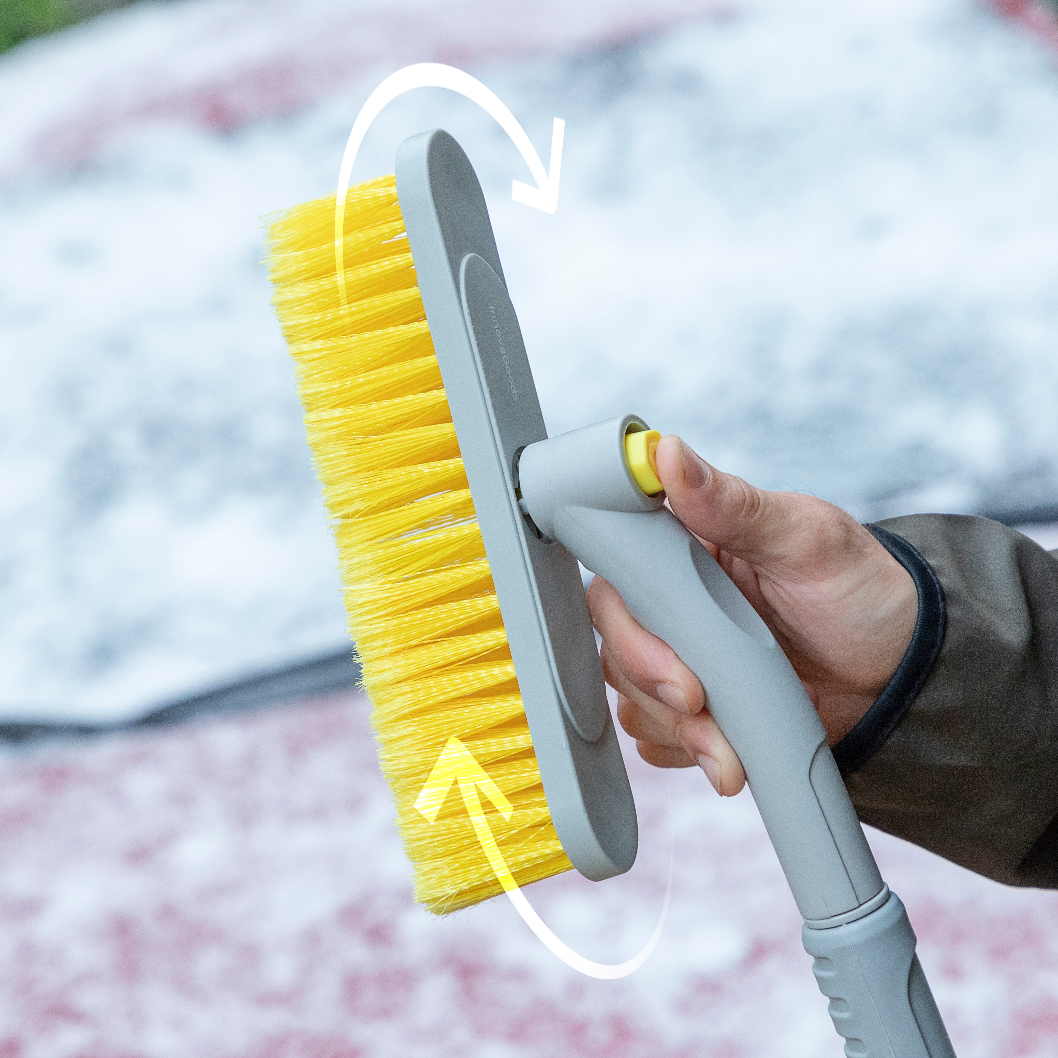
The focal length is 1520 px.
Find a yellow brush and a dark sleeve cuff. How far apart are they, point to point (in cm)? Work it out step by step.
Yellow brush: at (405, 540), depth ≈ 52.1 cm
Dark sleeve cuff: at (908, 664), depth ≈ 52.8 cm
Offset across the image ≈ 17.9 cm
Depth offset = 52.8 - 52.1 = 0.7 cm
Total distance = sqrt(offset across the image^2 + depth offset^2) = sqrt(17.9^2 + 0.7^2) = 17.9 cm
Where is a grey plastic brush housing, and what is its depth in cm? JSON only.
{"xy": [497, 511], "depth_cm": 48.1}
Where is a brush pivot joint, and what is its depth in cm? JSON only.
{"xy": [583, 473], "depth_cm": 46.8}
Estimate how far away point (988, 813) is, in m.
0.553
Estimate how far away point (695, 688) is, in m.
0.485
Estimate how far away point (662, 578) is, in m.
0.475
